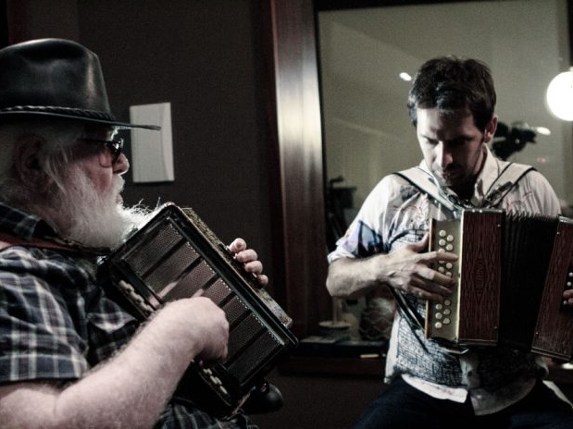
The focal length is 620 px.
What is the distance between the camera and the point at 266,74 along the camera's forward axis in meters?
2.92

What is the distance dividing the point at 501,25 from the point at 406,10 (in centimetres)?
60

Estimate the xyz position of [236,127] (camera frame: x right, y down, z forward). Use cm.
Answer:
(-24, -42, 300)

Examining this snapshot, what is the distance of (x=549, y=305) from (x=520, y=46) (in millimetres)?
2412

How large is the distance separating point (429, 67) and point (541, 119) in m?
1.81

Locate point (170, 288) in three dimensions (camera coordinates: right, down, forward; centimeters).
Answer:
(-28, 18, 148)

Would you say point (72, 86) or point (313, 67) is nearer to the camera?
point (72, 86)

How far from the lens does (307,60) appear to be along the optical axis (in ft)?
10.2

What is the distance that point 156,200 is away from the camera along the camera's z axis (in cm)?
310

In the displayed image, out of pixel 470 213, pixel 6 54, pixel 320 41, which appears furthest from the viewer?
pixel 320 41

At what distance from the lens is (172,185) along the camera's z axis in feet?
10.1

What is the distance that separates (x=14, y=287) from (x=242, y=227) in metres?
1.88

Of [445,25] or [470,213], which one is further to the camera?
[445,25]

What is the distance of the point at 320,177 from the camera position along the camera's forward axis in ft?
10.4

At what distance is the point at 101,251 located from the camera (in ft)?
4.69

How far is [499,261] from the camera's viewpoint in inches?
73.3

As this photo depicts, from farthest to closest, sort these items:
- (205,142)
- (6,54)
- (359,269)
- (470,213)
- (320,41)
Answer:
(320,41), (205,142), (359,269), (470,213), (6,54)

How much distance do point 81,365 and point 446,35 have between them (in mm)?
3499

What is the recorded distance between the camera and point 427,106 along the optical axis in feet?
6.97

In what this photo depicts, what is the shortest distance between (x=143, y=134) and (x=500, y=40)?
2308mm

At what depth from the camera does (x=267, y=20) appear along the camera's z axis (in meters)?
2.88

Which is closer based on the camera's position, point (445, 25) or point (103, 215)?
point (103, 215)

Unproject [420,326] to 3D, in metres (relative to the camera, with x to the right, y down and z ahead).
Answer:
(0.45, 0.38, 2.08)
